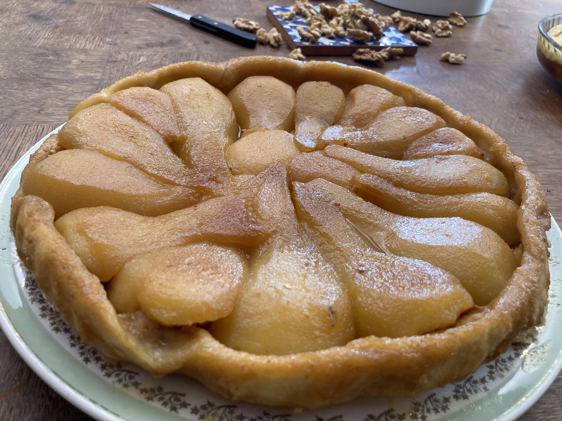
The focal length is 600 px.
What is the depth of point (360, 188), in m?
0.335
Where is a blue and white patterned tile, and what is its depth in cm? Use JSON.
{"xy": [338, 40], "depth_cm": 59.2}
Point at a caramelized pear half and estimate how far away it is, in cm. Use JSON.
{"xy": [154, 232], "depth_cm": 29.7}
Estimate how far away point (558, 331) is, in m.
0.310
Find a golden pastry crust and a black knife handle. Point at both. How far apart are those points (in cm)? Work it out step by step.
Golden pastry crust: pixel (302, 367), depth ≈ 26.3 cm
Black knife handle: pixel (224, 31), depth ≈ 59.5 cm
Offset in the image plane ≈ 25.4 cm
Depth offset = 59.5 - 26.3 = 33.2 cm
Total distance = √(offset in the image plane² + depth offset²) = √(25.4² + 33.2²) = 41.8 cm
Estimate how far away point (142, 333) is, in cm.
27.3
